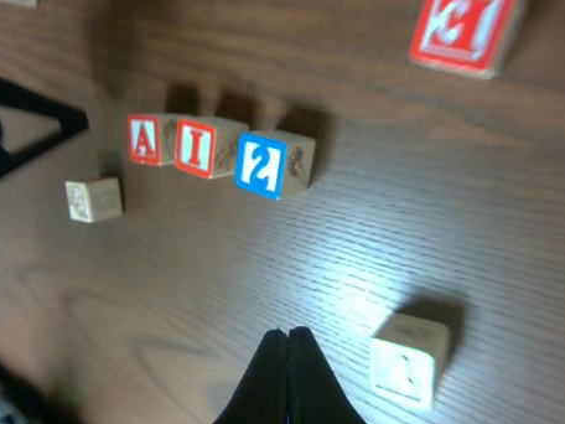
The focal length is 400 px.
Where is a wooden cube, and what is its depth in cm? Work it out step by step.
Location: (94, 196)
Edges: (93, 181), (95, 220)
Apparent size = sqrt((95 - 93)**2 + (220 - 181)**2) = 39 px
Actual size ~ 3.0 cm
Depth = focal length * actual size / apparent size = 400 * 3.0 / 39 = 30.8 cm
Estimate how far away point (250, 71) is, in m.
0.234
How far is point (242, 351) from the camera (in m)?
0.286
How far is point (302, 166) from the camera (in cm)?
21.7
